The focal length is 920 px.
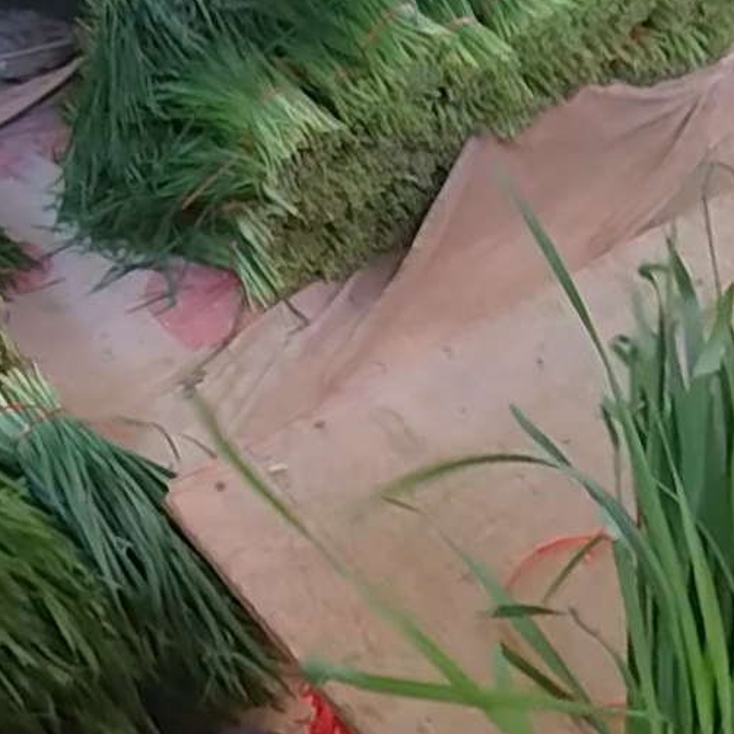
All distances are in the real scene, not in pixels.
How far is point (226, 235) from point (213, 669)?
2.333 ft

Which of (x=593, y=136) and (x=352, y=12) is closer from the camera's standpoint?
(x=352, y=12)

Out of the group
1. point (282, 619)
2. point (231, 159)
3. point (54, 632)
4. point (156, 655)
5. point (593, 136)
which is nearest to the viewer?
point (282, 619)

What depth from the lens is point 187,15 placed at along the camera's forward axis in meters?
1.35

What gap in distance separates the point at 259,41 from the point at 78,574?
84.7cm

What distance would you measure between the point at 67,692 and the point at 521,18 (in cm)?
100.3

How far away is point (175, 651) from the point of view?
814mm

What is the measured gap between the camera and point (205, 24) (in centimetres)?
133.2

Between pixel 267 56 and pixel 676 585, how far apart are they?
109.6 centimetres

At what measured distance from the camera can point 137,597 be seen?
824mm

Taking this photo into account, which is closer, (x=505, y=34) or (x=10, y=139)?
(x=505, y=34)

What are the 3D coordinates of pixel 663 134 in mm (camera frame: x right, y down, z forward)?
(500, -391, 1540)

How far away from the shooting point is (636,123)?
4.837ft

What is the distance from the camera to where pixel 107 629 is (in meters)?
0.78

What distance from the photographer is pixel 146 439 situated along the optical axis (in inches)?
40.68

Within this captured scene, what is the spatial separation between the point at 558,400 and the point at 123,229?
96.7cm

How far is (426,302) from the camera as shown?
4.283ft

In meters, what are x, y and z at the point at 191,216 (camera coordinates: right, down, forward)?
(-0.250, -0.215, 1.318)

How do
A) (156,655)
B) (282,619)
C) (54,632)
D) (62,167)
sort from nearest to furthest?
(282,619)
(54,632)
(156,655)
(62,167)

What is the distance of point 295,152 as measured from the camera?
118.9 centimetres

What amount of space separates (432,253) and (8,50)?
1.04 meters

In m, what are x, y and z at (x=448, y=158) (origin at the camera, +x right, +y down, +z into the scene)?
(0.120, -0.307, 1.347)

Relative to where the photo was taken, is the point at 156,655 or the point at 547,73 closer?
the point at 156,655
